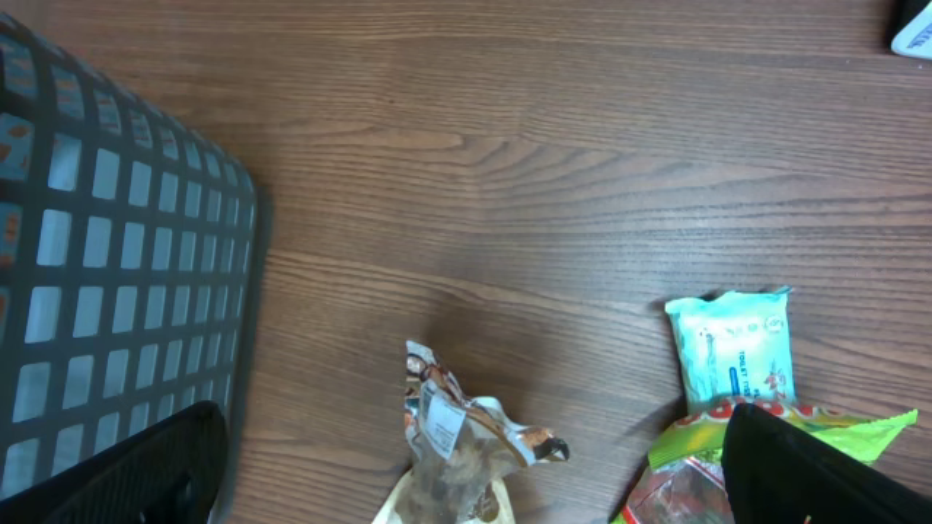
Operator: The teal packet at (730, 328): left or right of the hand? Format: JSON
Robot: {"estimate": "right"}
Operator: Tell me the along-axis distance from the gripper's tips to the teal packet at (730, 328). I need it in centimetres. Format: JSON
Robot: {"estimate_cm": 20.2}
